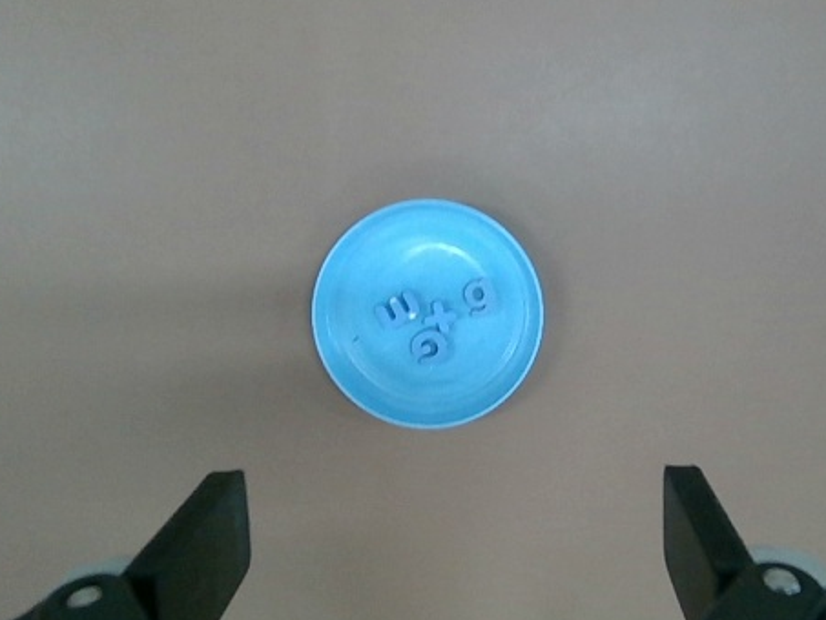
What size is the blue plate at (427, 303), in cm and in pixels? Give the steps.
Real span ≈ 19.7 cm
Edges: (312, 314), (542, 314)
Span in pixels = 542 − 312 = 230 px
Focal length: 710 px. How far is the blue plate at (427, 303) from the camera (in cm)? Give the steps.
Depth = focal length × real span / span in pixels = 710 × 19.7 / 230 = 60.8 cm
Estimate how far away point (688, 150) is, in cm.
62.3
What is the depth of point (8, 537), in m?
0.638
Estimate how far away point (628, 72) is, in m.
0.618
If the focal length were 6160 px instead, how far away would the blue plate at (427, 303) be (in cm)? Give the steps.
Depth = focal length × real span / span in pixels = 6160 × 19.7 / 230 = 527.6 cm
